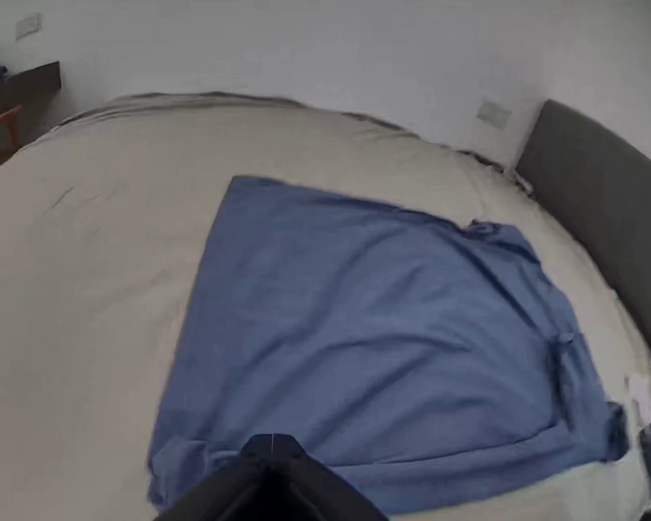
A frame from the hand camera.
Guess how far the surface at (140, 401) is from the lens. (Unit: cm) 17.7 cm
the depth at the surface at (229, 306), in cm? 27.1 cm
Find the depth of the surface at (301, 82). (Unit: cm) 107.8 cm
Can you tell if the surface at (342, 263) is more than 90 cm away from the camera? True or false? false
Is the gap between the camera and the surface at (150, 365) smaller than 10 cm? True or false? false
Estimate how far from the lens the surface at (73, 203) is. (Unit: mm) 346 mm
